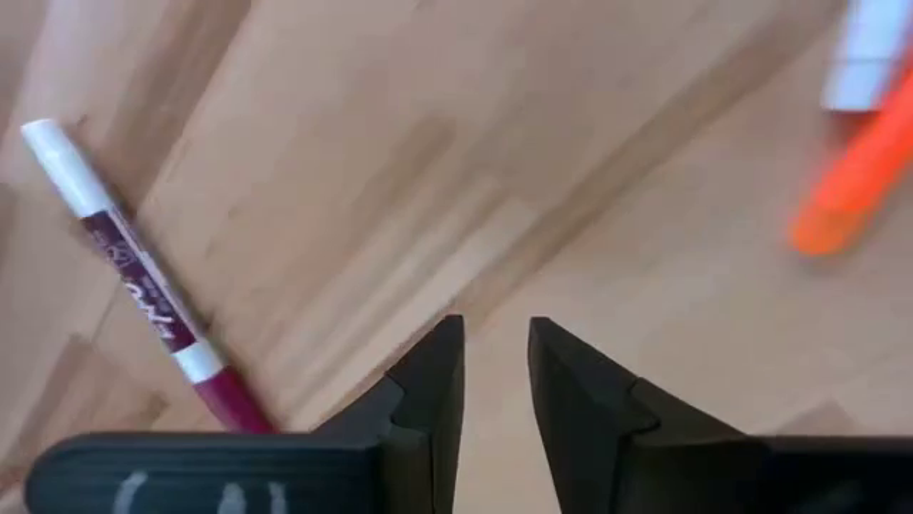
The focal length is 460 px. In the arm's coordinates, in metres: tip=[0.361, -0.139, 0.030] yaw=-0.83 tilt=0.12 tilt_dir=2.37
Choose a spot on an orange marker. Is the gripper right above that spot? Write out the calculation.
Orange marker: at (860, 179)
Going straight down, the gripper lands at: (506, 295)
Gap right in the image ≈ 0.077 m
Gap up in the image ≈ 0.038 m
Image right, in the arm's axes = (cos(yaw), sin(yaw)) = (cos(-0.83), sin(-0.83)) = (0.675, -0.738)
Image up, in the arm's axes = (-sin(yaw), cos(yaw)) = (0.738, 0.675)
Move = gap right × image right + gap up × image up = 0.077 × (0.675, -0.738) + 0.038 × (0.738, 0.675) = (0.080, -0.031) m
Goal = tip + move = (0.361, -0.139) + (0.080, -0.031) = (0.441, -0.170) m
Length of the move = √(0.080² + (-0.031)²) = 0.086 m
Lined up (within 0.02 m)? 0.086 ≥ 0.02, so no
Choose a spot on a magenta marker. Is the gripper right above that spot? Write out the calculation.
Magenta marker: at (223, 391)
Going straight down, the gripper lands at: (506, 295)
Gap right in the image ≈ -0.099 m
Gap up in the image ≈ -0.044 m
Image right, in the arm's axes = (cos(yaw), sin(yaw)) = (cos(-0.83), sin(-0.83)) = (0.675, -0.738)
Image up, in the arm's axes = (-sin(yaw), cos(yaw)) = (0.738, 0.675)
Move = gap right × image right + gap up × image up = -0.099 × (0.675, -0.738) + (-0.044) × (0.738, 0.675) = (-0.099, 0.043) m
Goal = tip + move = (0.361, -0.139) + (-0.099, 0.043) = (0.262, -0.096) m
Length of the move = √((-0.099)² + 0.043²) = 0.108 m
Lined up (within 0.02 m)? 0.108 ≥ 0.02, so no
